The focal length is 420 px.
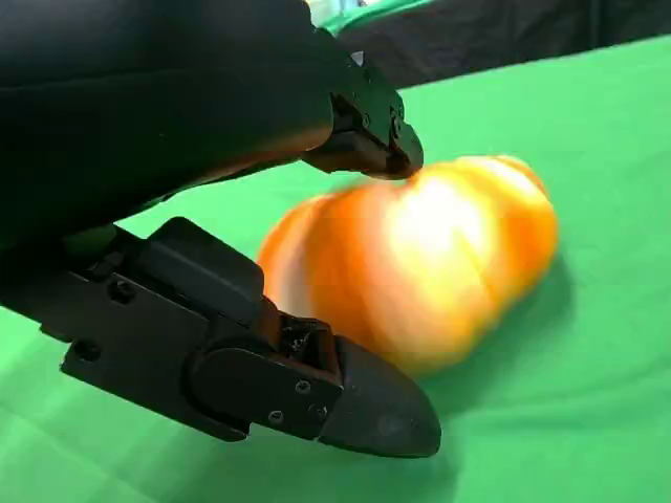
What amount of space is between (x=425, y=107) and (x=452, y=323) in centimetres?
36.9

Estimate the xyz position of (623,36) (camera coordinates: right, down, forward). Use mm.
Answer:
(491, -380, 711)

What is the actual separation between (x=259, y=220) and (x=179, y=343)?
0.690 feet

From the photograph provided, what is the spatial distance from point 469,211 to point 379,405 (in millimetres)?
59

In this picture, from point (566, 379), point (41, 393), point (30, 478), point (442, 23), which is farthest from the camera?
point (442, 23)

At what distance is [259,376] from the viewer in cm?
7.7

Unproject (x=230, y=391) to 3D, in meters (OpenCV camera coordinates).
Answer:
(-0.021, 0.026, 0.077)

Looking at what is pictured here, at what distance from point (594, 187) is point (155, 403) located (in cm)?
18.9

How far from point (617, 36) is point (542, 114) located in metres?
0.614

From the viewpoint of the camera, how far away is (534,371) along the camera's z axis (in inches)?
4.26

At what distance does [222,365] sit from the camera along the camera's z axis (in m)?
0.075

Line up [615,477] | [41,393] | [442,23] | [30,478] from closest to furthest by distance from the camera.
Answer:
[615,477]
[30,478]
[41,393]
[442,23]

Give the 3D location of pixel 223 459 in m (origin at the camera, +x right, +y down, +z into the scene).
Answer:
(-0.033, 0.058, 0.115)

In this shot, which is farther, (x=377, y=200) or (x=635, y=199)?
(x=635, y=199)

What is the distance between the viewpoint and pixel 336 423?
81mm

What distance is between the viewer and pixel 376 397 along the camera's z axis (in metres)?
0.083

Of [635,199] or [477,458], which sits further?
[635,199]

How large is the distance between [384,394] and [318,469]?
0.035m

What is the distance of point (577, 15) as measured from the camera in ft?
2.363

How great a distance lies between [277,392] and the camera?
7.8 centimetres

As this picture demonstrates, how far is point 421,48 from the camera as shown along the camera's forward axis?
32.23 inches

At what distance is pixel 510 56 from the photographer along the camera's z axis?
781mm

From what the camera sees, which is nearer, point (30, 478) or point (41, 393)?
point (30, 478)
